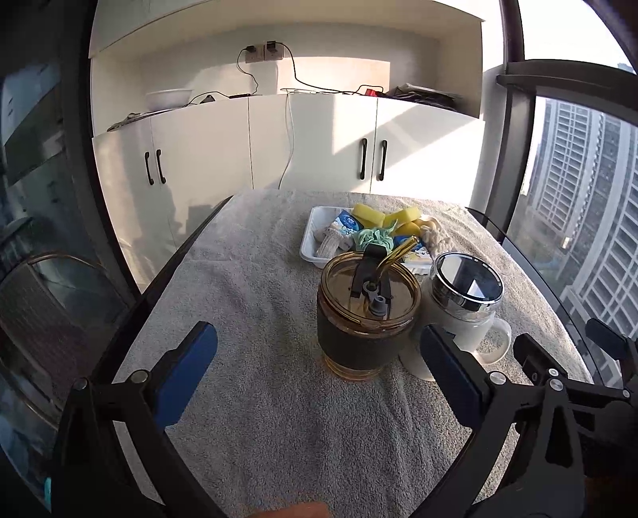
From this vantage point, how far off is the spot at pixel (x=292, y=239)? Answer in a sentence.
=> As far as I can tell, the spot at pixel (x=292, y=239) is 46.6 cm from the camera.
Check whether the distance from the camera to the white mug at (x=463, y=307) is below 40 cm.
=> yes
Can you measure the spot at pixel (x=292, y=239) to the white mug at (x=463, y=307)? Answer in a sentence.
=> The spot at pixel (x=292, y=239) and the white mug at (x=463, y=307) sit about 34.4 cm from each other.
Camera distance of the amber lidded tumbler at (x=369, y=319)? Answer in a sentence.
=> Seen from the camera, the amber lidded tumbler at (x=369, y=319) lies at a depth of 17.2 cm.
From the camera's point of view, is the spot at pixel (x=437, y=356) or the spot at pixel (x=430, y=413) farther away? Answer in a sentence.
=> Of the spot at pixel (x=430, y=413) and the spot at pixel (x=437, y=356), the one sitting further away is the spot at pixel (x=430, y=413).
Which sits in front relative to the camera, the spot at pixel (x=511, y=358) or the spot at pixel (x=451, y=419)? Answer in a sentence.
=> Between the spot at pixel (x=511, y=358) and the spot at pixel (x=451, y=419), the one more in the foreground is the spot at pixel (x=451, y=419).
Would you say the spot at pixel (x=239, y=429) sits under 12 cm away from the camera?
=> no
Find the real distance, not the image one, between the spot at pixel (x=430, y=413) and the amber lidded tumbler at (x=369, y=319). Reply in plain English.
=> Straight-line distance, the spot at pixel (x=430, y=413) to the amber lidded tumbler at (x=369, y=319): 14.0 cm.
